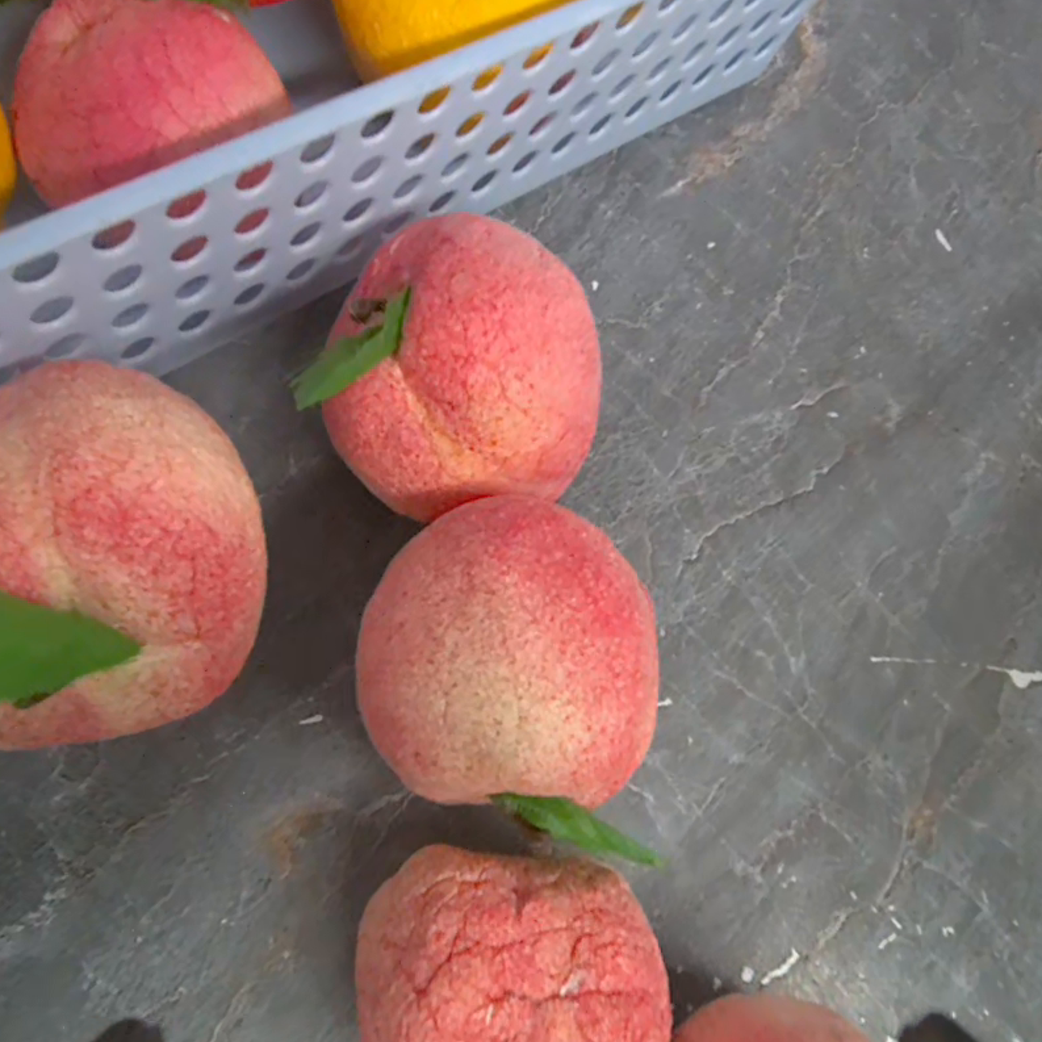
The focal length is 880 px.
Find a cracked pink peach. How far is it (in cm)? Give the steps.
Position in the image: (511, 1000)
Edges: (356, 996), (672, 1021)
Size in pixels = sqrt((672 - 356)**2 + (1021 - 996)**2) = 317 px
Actual size ~ 6.6 cm
Depth = focal length * actual size / size in pixels = 880 * 6.6 / 317 = 18.3 cm
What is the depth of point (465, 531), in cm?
18.0
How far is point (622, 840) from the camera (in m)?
0.192
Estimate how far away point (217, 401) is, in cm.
23.1
